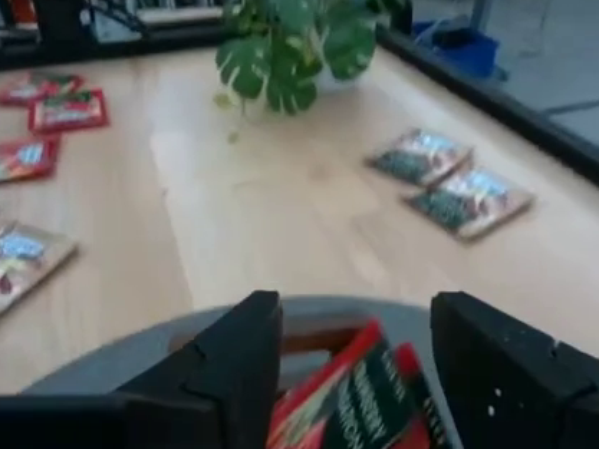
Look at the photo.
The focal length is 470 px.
[request] Is the spot at (405, 268) nearer the camera than the spot at (71, 106), or is it the reverse? Use a full sentence.
[reply] From the camera's viewpoint, the closer of the spot at (405, 268) and the spot at (71, 106) is the spot at (405, 268).
[request] Does the spot at (315, 337) fall at a range of less than 200 millimeters from the camera?
[reply] yes
[request] Of the spot at (466, 332) and the spot at (296, 52), which sits deeper in the scene? Use a full sentence.
[reply] Of the spot at (466, 332) and the spot at (296, 52), the one sitting further away is the spot at (296, 52).
[request] Depth reading at the spot at (421, 306) (millimeters)? Use a full sentence.
[reply] As far as I can tell, the spot at (421, 306) is 248 millimeters from the camera.
